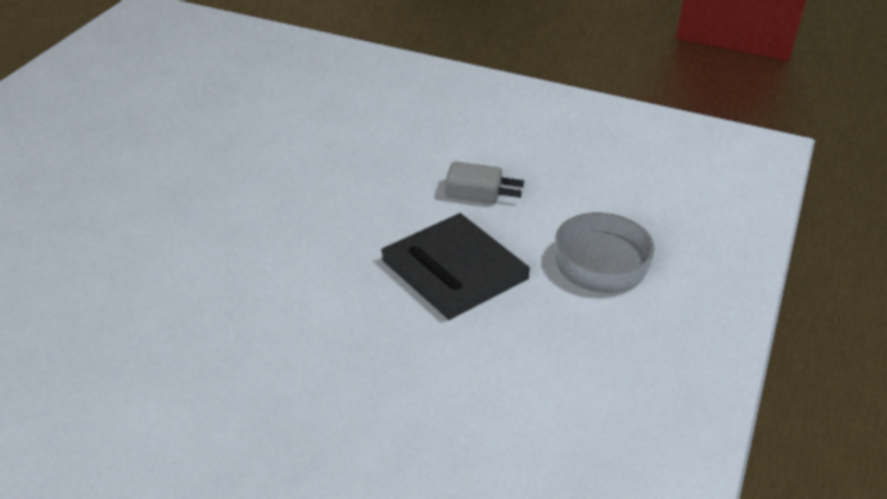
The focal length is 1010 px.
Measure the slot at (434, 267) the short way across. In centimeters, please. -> 0.9 centimeters
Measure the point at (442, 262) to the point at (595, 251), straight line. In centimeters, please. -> 10.6 centimeters
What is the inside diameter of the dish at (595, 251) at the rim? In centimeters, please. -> 6.2 centimeters
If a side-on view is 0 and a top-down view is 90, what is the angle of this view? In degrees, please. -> 39 deg
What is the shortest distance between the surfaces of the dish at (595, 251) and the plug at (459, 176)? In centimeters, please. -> 4.9 centimeters
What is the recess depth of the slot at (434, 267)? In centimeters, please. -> 0.9 centimeters
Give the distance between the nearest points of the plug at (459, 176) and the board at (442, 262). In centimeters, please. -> 2.6 centimeters
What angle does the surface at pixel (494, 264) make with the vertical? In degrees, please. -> 90 deg
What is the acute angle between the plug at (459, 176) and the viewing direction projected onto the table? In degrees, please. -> 80 deg
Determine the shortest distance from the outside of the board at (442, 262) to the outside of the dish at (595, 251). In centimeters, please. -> 2.1 centimeters
